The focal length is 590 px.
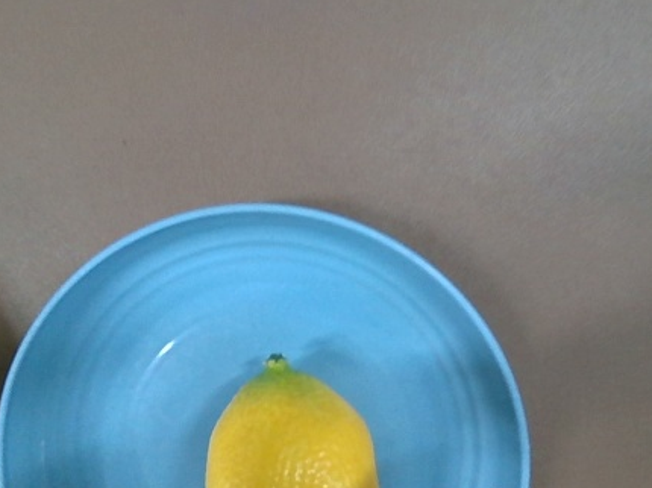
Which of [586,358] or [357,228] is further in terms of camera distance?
[586,358]

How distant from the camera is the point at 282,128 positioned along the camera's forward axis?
0.227 m

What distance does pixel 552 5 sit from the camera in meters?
0.223

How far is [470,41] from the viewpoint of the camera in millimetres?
224

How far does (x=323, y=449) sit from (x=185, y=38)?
15.8cm

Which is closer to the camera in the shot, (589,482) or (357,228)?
(357,228)

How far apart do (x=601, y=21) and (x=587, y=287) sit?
99 mm

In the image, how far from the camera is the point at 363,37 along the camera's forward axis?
225 mm

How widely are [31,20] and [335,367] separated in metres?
0.175

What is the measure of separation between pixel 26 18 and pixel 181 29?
0.059m

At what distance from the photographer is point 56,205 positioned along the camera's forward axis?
23.0cm

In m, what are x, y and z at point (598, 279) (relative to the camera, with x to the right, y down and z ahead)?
(0.105, 0.014, 0.224)

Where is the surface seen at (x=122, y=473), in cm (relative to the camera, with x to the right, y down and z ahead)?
(-7.9, 8.9, 22.1)

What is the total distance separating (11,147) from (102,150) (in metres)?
0.035

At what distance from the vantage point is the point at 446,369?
0.706 ft

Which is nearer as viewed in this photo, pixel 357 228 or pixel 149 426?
pixel 357 228

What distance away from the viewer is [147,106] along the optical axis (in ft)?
0.749

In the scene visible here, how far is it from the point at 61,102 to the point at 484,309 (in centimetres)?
18.1

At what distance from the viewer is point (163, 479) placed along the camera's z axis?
22.2cm

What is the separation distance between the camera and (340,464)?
0.177 meters

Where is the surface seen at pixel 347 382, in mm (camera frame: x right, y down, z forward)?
(8, 53, 220)
